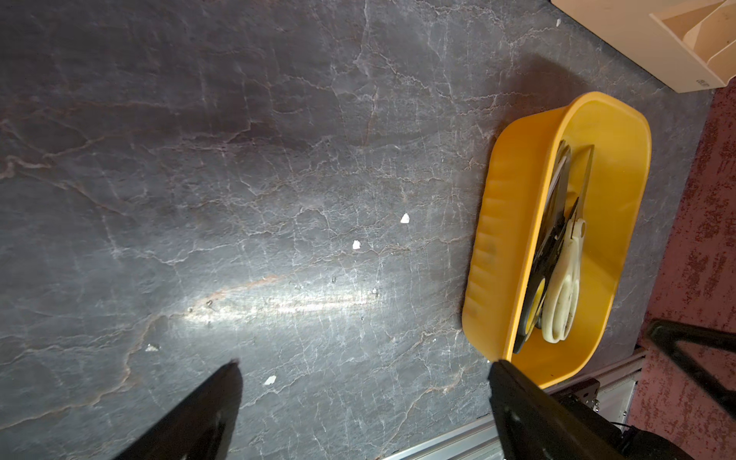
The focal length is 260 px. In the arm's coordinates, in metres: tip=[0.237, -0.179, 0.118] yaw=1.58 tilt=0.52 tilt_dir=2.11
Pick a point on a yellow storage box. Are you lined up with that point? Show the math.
Yellow storage box: at (596, 120)
Spot straight below the gripper: (300, 272)
Error right in the image ≈ 0.261 m
Error up in the image ≈ 0.108 m
Image right, in the arm's axes = (cos(yaw), sin(yaw)) = (cos(1.58), sin(1.58)) = (-0.009, 1.000)
Image up, in the arm's axes = (-sin(yaw), cos(yaw)) = (-1.000, -0.009)
Move = error right × image right + error up × image up = 0.261 × (-0.009, 1.000) + 0.108 × (-1.000, -0.009) = (-0.110, 0.260) m
Goal = tip + move = (0.237, -0.179) + (-0.110, 0.260) = (0.127, 0.081) m
Distance to move = √((-0.110)² + 0.260²) = 0.282 m
Lined up (within 0.02 m)? 0.282 ≥ 0.02, so no
